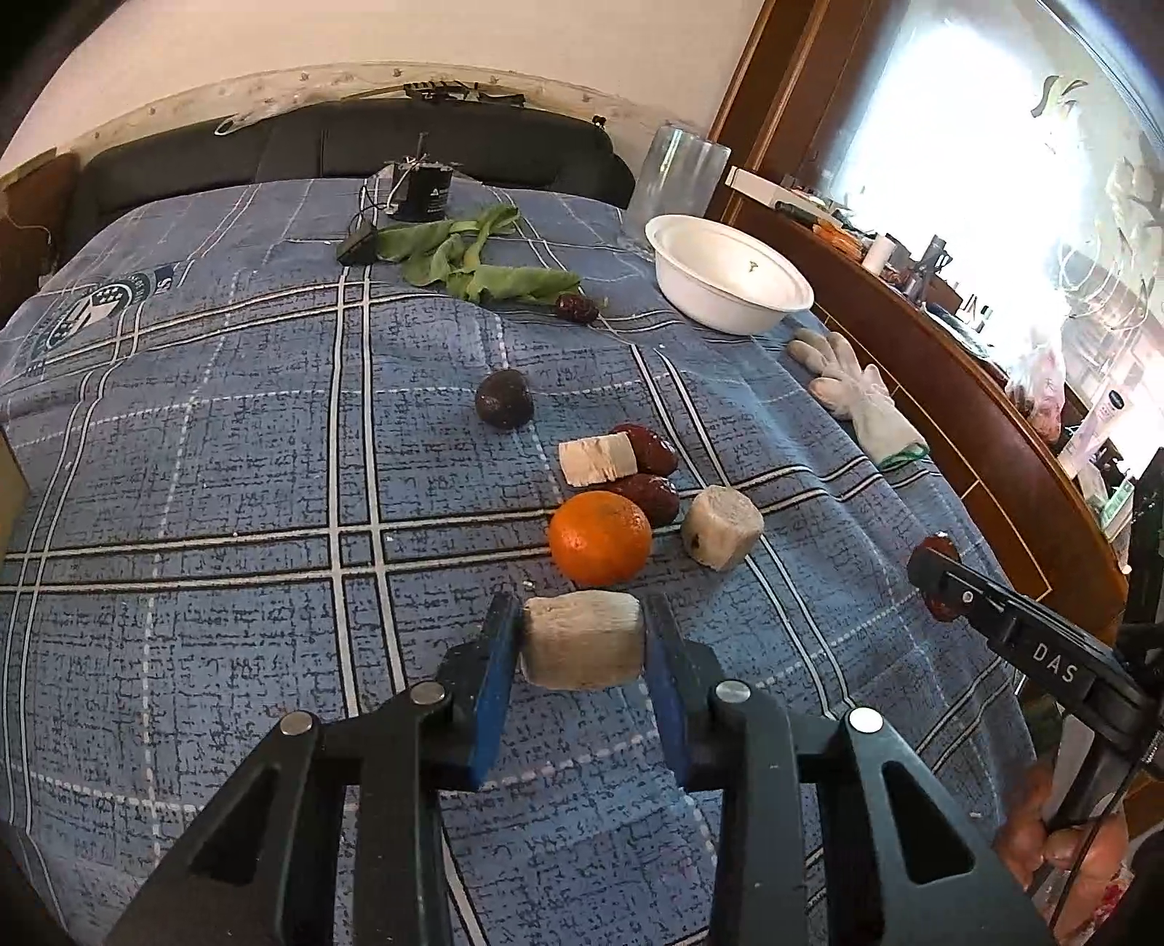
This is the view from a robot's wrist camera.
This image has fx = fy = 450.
1. Horizontal direction for moving the white bowl seen at (731, 273) to the dark round fruit seen at (503, 399)? (left/right)
Options: left | right
left
2. in terms of distance from the camera, is the dark round fruit seen at (503, 399) farther or closer than the white bowl seen at (731, 273)?
Options: closer | farther
closer
3. Is the dark round fruit seen at (503, 399) narrow enough to fit between gripper fingers that open to 5.1 centimeters?
Options: Yes | No
Yes
